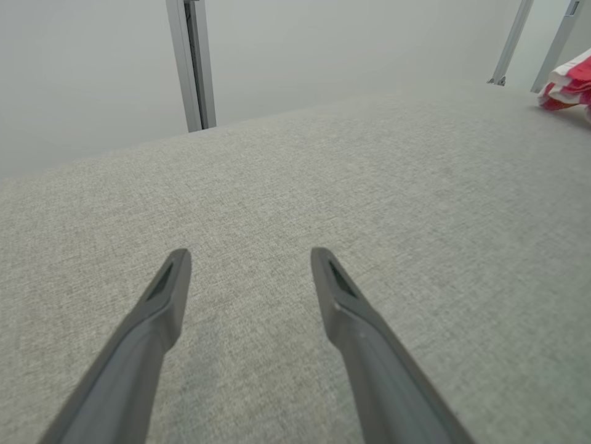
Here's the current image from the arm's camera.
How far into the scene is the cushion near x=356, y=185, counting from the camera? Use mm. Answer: around 209 mm
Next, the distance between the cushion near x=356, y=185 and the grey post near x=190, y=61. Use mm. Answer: around 476 mm
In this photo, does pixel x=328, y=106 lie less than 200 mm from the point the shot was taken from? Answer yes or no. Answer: no
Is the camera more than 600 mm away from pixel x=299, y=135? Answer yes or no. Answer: no
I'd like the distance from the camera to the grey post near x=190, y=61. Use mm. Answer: around 532 mm
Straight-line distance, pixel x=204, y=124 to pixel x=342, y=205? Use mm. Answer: around 516 mm
